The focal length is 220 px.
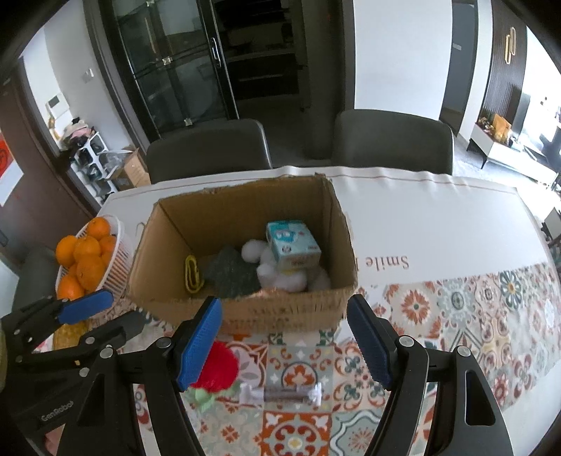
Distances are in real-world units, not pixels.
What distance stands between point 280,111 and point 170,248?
2.59 m

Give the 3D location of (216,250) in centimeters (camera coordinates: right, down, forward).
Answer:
(-11.5, 1.5, 35.7)

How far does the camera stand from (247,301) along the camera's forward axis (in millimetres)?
172

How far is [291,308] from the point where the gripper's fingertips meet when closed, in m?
0.06

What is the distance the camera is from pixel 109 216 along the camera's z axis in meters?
0.40

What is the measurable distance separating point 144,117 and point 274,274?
5.506ft

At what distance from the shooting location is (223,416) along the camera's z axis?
22.6 centimetres

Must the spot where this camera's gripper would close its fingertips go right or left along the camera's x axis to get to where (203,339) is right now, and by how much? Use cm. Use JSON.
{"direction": "left", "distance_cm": 3.9}

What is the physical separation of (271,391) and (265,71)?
3231 millimetres

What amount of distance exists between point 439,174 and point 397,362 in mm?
577

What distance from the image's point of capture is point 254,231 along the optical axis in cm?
32.2

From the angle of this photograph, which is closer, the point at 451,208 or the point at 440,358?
the point at 440,358

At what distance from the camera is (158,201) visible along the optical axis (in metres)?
0.26

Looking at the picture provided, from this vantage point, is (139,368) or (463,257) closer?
(139,368)

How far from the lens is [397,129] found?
1.489ft

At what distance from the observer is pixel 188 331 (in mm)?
85

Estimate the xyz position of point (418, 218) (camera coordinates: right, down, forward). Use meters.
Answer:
(0.276, -0.048, 0.378)

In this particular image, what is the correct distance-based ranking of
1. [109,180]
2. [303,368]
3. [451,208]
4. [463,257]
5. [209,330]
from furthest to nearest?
[109,180] > [451,208] > [463,257] > [303,368] > [209,330]

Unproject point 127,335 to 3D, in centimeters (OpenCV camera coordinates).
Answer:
(-10.6, 6.3, 10.7)

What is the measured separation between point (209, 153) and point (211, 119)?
1028 millimetres

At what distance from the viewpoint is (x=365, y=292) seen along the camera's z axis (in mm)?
313

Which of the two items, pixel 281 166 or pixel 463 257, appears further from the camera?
pixel 281 166

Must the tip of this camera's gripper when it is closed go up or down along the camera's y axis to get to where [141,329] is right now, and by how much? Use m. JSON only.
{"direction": "down", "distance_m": 0.027}

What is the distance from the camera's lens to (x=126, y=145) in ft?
4.09

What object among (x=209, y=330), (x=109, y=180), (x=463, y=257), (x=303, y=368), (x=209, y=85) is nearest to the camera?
(x=209, y=330)

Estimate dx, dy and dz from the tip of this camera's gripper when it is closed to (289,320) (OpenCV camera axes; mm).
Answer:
(5, 50, 96)

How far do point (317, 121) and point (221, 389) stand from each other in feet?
5.25
